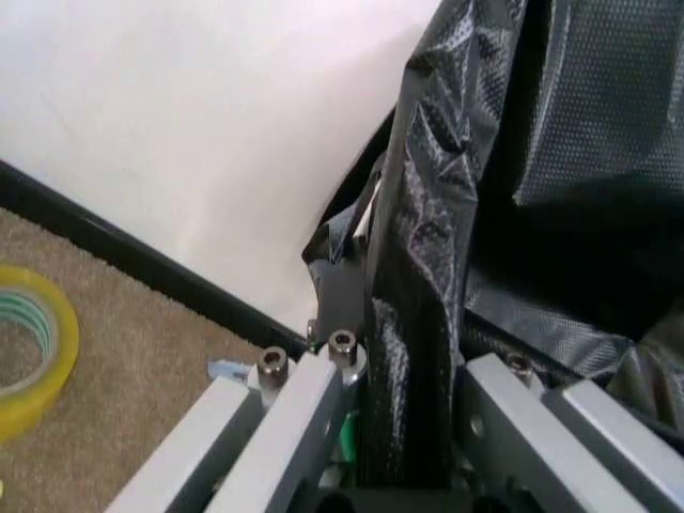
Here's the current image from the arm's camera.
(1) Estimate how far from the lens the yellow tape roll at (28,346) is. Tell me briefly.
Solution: Depth: 0.355 m.
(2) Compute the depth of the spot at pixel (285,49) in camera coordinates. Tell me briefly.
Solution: It's about 0.321 m away.
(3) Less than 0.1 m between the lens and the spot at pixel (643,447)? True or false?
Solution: True.
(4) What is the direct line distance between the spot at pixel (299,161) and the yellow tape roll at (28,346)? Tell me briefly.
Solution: About 0.318 m.
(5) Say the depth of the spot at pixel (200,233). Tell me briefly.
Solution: Depth: 0.435 m.
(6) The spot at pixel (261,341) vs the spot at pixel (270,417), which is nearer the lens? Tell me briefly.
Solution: It looks like the spot at pixel (270,417) is nearer.
